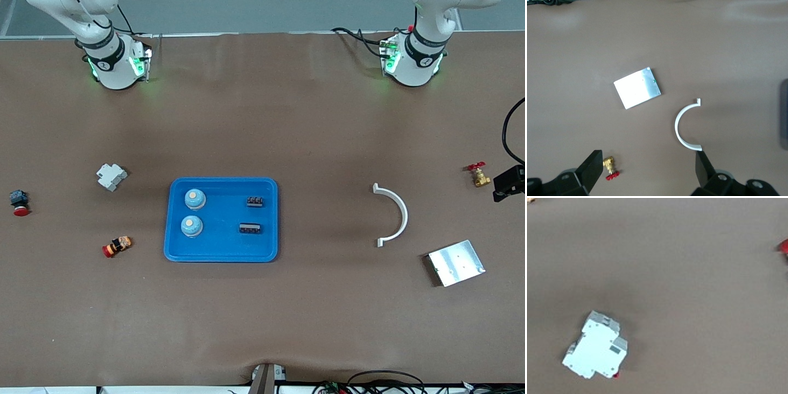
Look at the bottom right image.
The photo places the white breaker located at (593, 346) at a depth of 23 inches.
